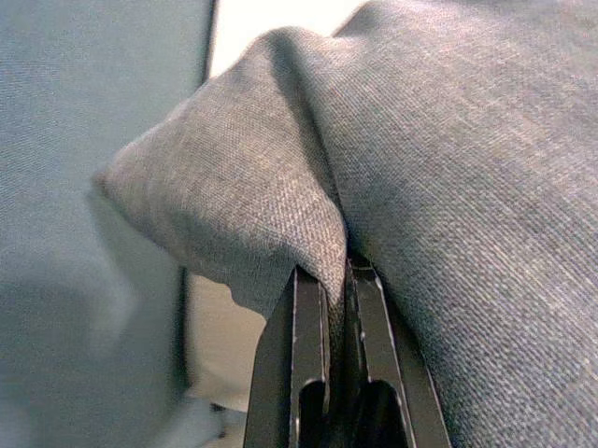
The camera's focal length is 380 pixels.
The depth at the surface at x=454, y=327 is 7.1 cm.
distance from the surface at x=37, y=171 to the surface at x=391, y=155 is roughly 22.4 cm
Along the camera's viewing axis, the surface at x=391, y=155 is 9.0 cm out.
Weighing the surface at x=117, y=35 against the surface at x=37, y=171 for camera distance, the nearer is the surface at x=37, y=171.
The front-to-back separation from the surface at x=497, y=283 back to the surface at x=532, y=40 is 2.8 cm.
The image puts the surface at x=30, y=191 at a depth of 21.8 cm.
